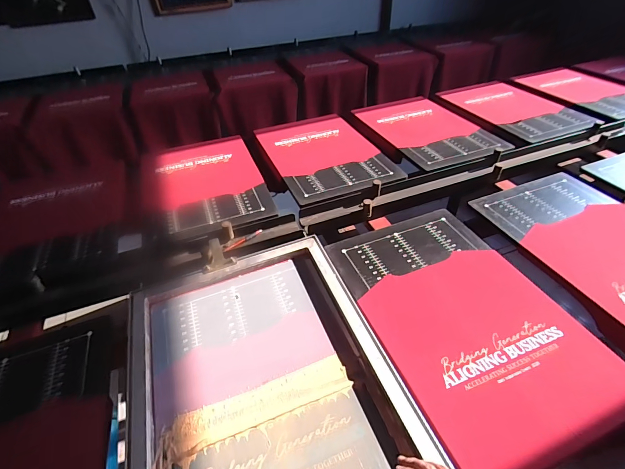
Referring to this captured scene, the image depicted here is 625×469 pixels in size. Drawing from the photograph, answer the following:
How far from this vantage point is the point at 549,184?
101.3 centimetres

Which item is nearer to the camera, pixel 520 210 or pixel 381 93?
pixel 520 210

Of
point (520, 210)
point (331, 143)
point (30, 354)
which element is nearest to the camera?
point (30, 354)

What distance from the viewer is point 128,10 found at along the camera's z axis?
1849 mm

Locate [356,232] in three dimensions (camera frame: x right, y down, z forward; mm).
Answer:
(143, -7, 1084)

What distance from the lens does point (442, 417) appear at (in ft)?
1.880

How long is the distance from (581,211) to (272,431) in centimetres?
100.4

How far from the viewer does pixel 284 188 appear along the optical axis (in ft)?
3.631

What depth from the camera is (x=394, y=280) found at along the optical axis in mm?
793

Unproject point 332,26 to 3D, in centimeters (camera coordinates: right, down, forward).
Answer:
(12.6, -133.4, 214.7)

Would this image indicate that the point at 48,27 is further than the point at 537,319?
Yes

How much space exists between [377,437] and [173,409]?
363 mm

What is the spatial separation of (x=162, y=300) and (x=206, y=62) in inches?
70.70

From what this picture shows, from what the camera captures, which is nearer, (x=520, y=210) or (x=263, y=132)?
(x=520, y=210)

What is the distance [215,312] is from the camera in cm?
75.1

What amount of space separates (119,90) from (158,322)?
1.530 m

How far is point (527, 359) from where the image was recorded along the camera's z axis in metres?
0.643

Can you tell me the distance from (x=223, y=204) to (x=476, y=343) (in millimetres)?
774

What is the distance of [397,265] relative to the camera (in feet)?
2.738

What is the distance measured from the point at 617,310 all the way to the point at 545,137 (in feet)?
2.498

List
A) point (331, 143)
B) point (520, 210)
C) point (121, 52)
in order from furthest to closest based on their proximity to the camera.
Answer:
point (121, 52) → point (331, 143) → point (520, 210)

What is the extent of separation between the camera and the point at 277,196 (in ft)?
3.503

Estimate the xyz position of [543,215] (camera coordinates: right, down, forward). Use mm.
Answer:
(661, -55, 958)
